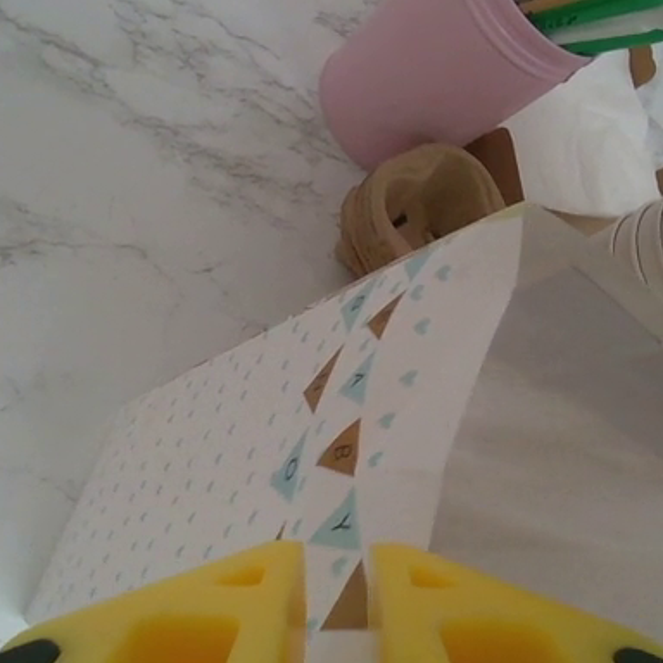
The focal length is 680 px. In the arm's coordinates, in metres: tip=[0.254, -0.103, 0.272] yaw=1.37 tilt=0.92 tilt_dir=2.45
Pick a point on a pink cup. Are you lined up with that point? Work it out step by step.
Pink cup: pixel (448, 59)
Going straight down, the gripper lands at: (38, 555)
Error right in the picture: about 0.161 m
Error up in the picture: about 0.267 m
Picture right, in the arm's axes = (cos(yaw), sin(yaw)) = (cos(1.37), sin(1.37)) = (0.199, 0.980)
Picture up, in the arm's axes = (-sin(yaw), cos(yaw)) = (-0.980, 0.199)
Move = error right * picture right + error up * picture up = 0.161 * (0.199, 0.980) + 0.267 * (-0.980, 0.199) = (-0.230, 0.211) m
Goal = tip + move = (0.254, -0.103) + (-0.230, 0.211) = (0.024, 0.108) m
Length of the move = sqrt((-0.230)^2 + 0.211^2) = 0.312 m
Lined up (within 0.02 m)? 0.312 >= 0.02, so no
